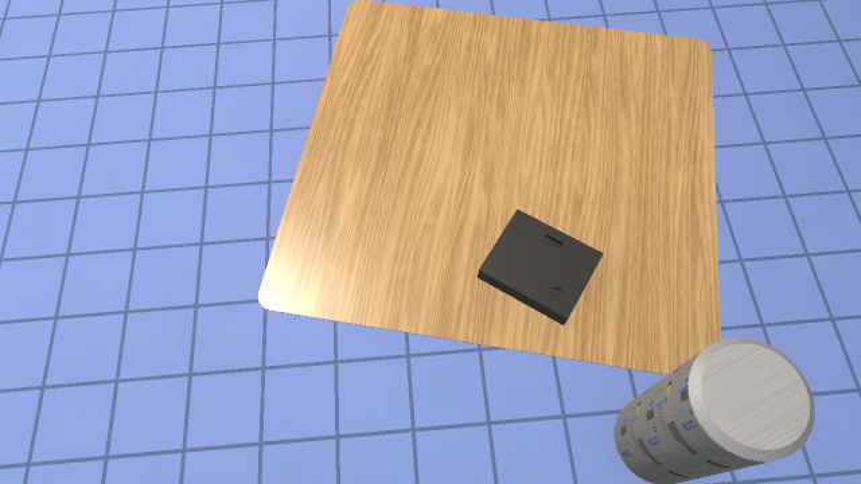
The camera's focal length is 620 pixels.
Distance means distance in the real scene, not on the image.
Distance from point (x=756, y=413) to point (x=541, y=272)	17.7 cm
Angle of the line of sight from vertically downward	26 degrees
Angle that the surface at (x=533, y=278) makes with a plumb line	90 degrees
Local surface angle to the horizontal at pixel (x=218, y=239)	0 degrees
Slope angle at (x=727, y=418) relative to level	0 degrees
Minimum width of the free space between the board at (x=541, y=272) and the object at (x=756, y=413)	6.3 cm
